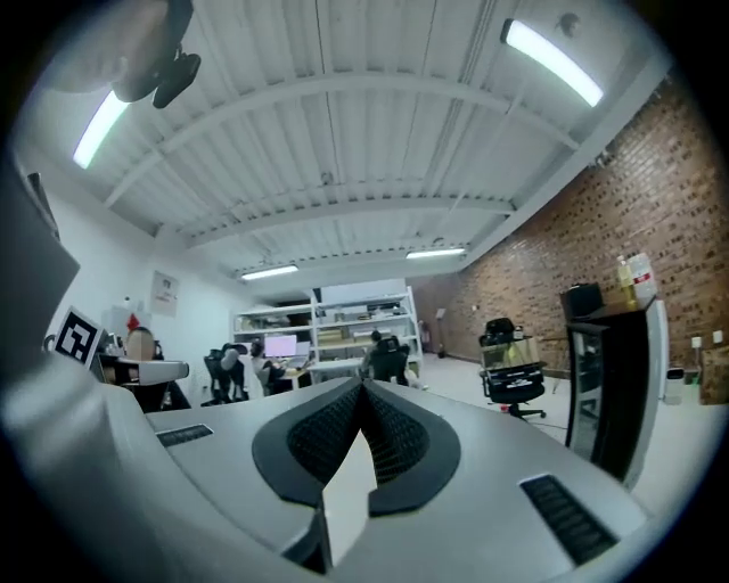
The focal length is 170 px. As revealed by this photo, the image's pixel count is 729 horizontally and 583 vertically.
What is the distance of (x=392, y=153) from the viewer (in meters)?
1.876

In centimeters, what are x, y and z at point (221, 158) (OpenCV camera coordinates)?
(-186.4, -185.2, 162.6)

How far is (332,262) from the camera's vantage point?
195.82 inches

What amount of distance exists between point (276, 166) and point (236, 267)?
13.025 ft

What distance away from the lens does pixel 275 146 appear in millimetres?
1645

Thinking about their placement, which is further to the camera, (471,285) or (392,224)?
(471,285)

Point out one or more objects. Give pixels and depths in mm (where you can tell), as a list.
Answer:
- brick wall (568, 245)
- black office chair (510, 378)
- lit monitor (280, 345): 3875 mm

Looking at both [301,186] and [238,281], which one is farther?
[238,281]

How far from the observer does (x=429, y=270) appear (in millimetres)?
5468

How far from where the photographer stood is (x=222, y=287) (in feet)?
14.747

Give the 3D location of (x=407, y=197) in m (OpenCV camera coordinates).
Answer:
(0.891, -1.696, 2.754)

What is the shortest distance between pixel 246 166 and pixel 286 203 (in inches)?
36.50

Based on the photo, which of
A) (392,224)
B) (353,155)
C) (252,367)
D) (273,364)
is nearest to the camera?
(353,155)

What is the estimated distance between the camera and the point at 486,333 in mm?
2157

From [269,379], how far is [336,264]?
3.444 metres

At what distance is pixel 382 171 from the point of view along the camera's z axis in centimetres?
218.0

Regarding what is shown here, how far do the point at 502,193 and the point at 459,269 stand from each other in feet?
10.266

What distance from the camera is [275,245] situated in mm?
3993
